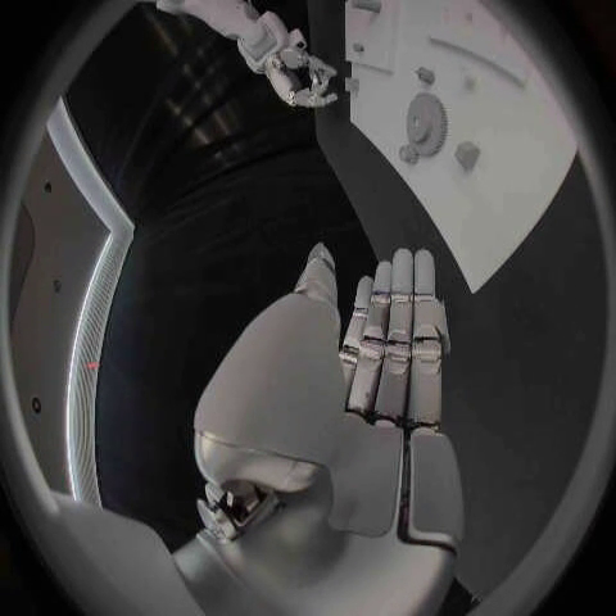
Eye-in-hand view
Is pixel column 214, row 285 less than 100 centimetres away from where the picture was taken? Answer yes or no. Yes
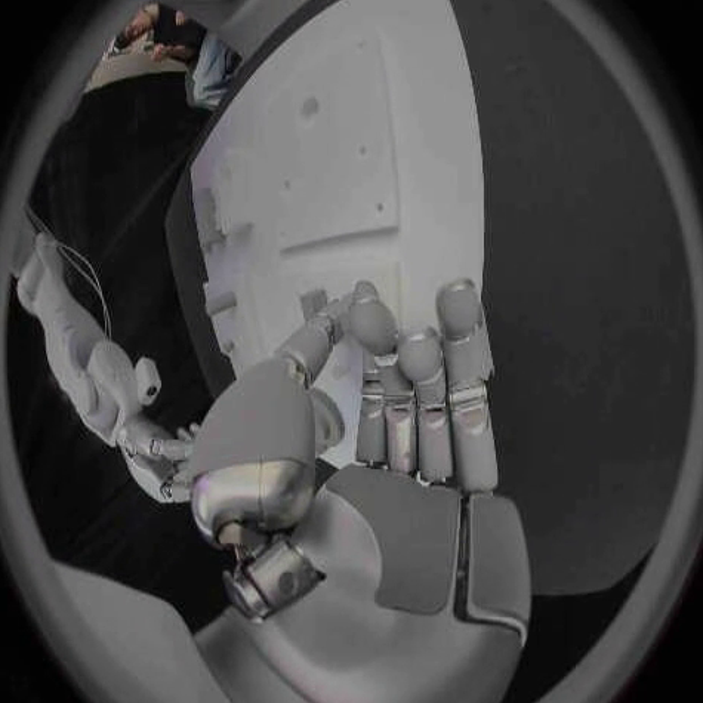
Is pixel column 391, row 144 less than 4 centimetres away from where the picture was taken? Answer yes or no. No
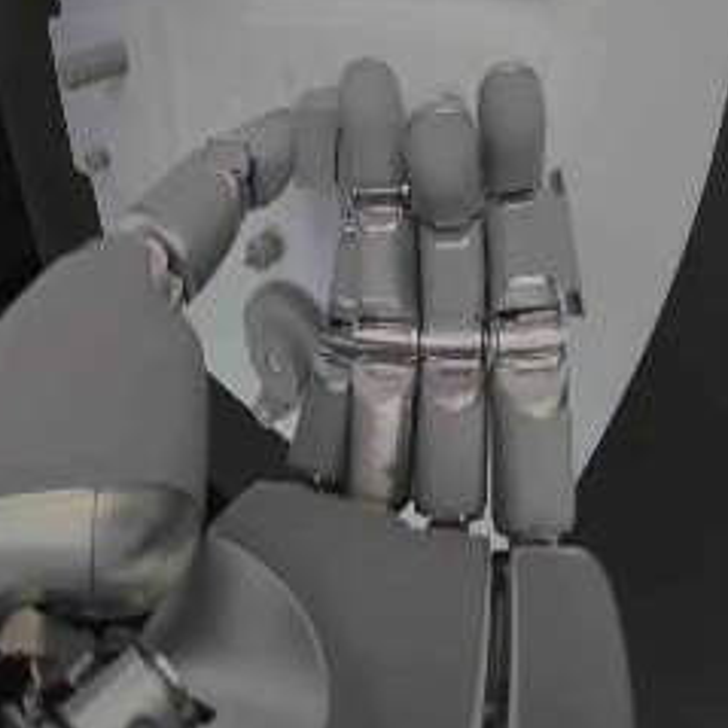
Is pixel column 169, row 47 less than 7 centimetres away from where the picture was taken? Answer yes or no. No
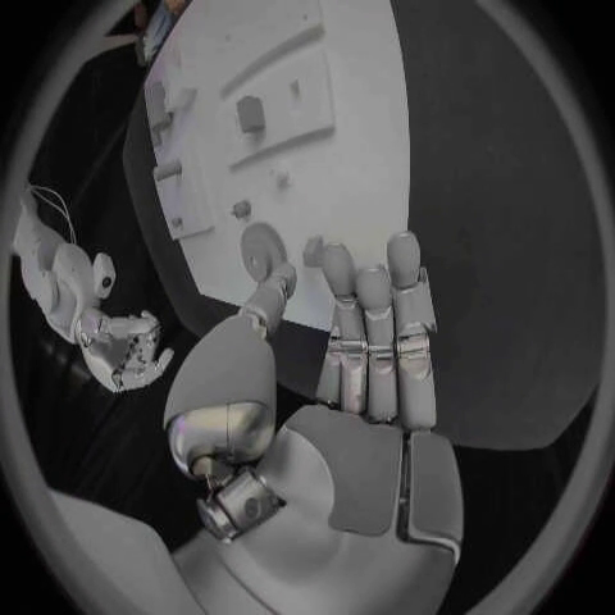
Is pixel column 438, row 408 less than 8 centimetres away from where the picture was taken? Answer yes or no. No
